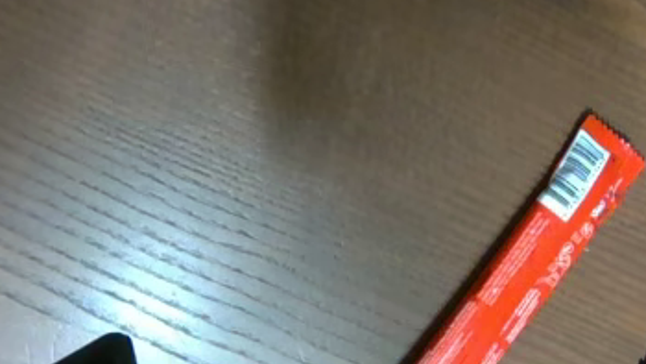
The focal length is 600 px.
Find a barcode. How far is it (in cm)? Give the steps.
Pixel: (582, 167)
Opposite edges: (553, 212), (595, 142)
Size in pixels = sqrt((595 - 553)^2 + (212 - 142)^2) = 82 px
Real size ≈ 3.2 cm
Depth = focal length * real size / size in pixels = 600 * 3.2 / 82 = 23.4 cm
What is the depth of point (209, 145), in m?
0.215
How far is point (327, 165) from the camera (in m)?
0.223
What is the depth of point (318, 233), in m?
0.225
